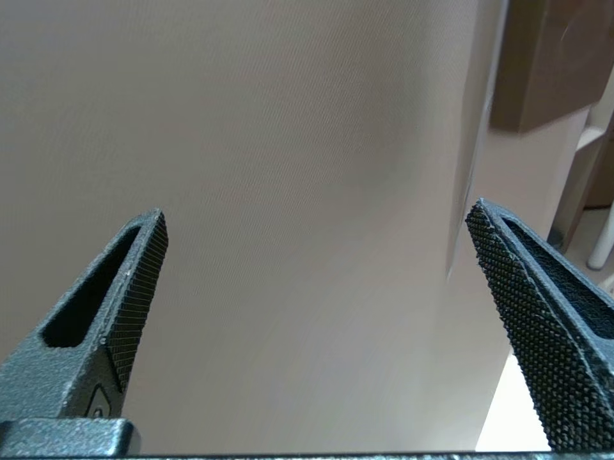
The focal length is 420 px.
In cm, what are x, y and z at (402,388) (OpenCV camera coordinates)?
(10.6, 17.7, 46.9)

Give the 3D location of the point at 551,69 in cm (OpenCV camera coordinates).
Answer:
(13.7, -9.0, 24.1)

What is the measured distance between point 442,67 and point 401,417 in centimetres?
42.6

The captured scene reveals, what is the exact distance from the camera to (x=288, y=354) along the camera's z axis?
333 mm

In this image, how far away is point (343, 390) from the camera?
1.331 ft

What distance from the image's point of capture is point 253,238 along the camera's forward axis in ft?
0.830

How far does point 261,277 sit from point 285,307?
0.130 ft

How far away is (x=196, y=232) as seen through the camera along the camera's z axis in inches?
9.11

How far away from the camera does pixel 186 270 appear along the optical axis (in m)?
0.242

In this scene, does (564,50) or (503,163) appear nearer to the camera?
(564,50)

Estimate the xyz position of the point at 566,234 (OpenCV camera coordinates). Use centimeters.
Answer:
(71.2, 1.3, 118.5)

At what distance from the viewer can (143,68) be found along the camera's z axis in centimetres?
17.4

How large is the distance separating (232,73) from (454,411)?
1.883 feet

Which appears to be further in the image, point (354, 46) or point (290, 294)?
point (290, 294)

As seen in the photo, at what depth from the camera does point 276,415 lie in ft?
1.237

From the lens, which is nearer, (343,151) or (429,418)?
(343,151)

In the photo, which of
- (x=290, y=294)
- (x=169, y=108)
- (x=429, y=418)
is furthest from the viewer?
(x=429, y=418)

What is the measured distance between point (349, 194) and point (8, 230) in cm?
18.7

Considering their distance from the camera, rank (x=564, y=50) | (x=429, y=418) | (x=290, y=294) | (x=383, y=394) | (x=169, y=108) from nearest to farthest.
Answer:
(x=169, y=108), (x=564, y=50), (x=290, y=294), (x=383, y=394), (x=429, y=418)

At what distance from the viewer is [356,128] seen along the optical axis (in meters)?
0.242

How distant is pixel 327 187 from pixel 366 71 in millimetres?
70

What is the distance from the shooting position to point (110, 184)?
0.194 m

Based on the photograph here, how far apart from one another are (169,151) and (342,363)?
0.848ft
